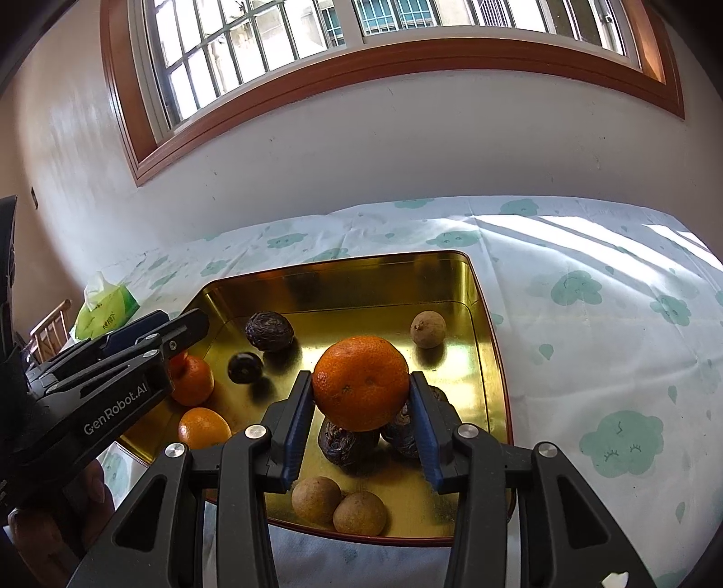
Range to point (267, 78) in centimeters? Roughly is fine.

46 cm

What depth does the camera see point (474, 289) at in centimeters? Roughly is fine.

16 cm

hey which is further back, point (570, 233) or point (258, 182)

Point (258, 182)

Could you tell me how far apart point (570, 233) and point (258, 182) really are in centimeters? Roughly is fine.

62 cm

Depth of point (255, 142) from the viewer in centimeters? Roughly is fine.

51 cm

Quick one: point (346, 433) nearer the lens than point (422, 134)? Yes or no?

Yes

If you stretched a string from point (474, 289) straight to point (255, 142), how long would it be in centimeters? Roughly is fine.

58 cm

